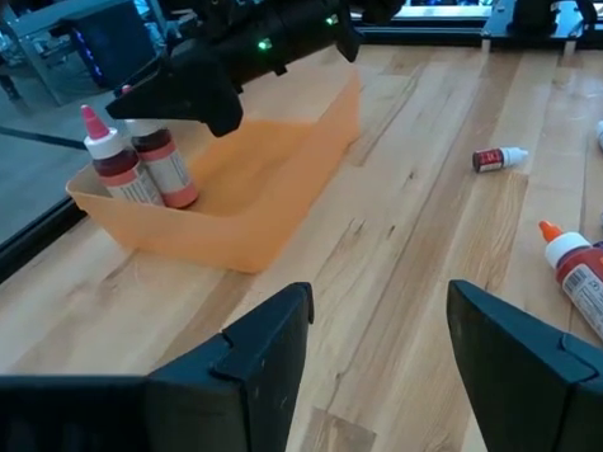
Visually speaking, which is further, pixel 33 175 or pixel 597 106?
pixel 33 175

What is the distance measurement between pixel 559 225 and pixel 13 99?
3.923 metres

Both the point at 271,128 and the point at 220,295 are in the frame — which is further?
the point at 271,128

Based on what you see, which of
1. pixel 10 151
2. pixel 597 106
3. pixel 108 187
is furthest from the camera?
pixel 10 151

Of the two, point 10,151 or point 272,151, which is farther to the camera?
point 10,151

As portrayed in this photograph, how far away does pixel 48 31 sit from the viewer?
2943 millimetres

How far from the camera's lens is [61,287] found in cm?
36.8

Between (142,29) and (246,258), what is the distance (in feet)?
11.001

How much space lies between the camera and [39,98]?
3.227 m

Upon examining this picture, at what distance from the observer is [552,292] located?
260mm

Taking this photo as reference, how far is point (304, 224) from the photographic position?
0.366 meters

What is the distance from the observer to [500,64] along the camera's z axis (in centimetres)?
52.0

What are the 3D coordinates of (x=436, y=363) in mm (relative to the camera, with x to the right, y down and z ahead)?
(83, 85, 244)

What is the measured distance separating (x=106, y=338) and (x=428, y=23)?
624 millimetres

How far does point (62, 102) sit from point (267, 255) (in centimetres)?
334.2

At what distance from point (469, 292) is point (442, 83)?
484mm

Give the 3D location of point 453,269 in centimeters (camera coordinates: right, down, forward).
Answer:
(11.3, 3.2, 29.3)

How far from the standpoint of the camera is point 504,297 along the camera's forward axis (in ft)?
0.875

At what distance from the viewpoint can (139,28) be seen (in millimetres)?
3105

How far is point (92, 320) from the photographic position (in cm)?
33.3

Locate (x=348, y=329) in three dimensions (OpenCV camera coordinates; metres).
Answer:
(0.032, 0.070, 0.276)

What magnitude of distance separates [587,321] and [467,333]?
21.3cm

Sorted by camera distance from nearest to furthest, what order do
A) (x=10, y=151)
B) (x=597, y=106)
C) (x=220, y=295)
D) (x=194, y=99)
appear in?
(x=194, y=99)
(x=220, y=295)
(x=597, y=106)
(x=10, y=151)
